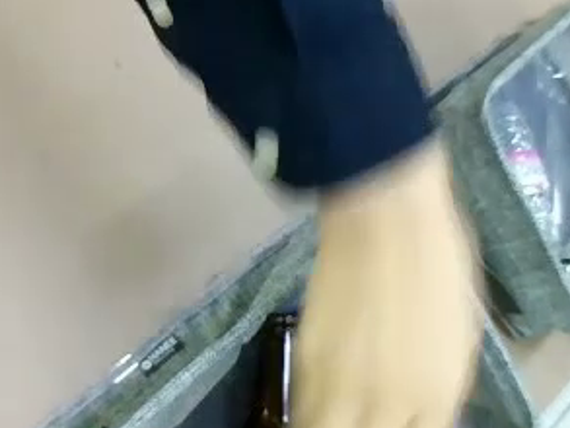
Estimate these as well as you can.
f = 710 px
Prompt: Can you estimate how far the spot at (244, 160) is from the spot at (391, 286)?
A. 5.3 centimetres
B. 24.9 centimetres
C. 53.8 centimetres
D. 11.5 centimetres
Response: B.

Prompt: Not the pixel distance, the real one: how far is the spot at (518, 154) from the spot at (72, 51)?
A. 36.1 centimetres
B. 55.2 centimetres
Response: A.

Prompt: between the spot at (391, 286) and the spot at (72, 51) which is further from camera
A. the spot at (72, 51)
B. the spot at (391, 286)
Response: A.

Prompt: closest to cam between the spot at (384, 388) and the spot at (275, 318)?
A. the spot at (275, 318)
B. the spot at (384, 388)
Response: B.

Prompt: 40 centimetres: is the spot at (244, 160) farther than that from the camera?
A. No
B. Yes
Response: B.

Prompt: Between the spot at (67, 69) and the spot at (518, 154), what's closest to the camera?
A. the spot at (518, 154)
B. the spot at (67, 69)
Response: B.

